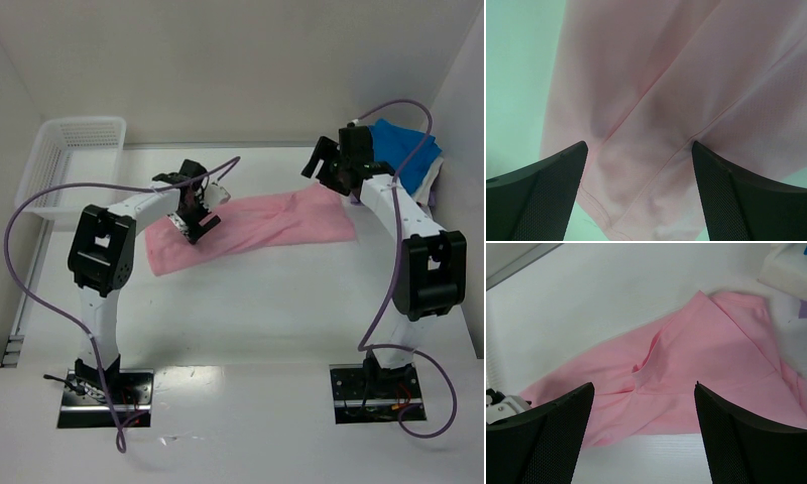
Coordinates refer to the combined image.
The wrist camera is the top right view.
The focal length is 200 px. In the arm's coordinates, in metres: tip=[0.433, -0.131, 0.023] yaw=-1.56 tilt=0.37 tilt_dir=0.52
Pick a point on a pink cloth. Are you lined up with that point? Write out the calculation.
Pink cloth: at (651, 90)
Going straight down, the gripper lands at: (639, 142)
Error right in the image ≈ 0.008 m
Error up in the image ≈ 0.042 m
Image right, in the arm's axes = (cos(yaw), sin(yaw)) = (cos(-1.56), sin(-1.56)) = (0.011, -1.000)
Image up, in the arm's axes = (-sin(yaw), cos(yaw)) = (1.000, 0.011)
Move = error right × image right + error up × image up = 0.008 × (0.011, -1.000) + 0.042 × (1.000, 0.011) = (0.042, -0.008) m
New position = tip + move = (0.433, -0.131) + (0.042, -0.008) = (0.475, -0.139) m
Length of the move = √(0.042² + (-0.008)²) = 0.043 m
Lined up (within 0.02 m)? 0.043 ≥ 0.02, so no
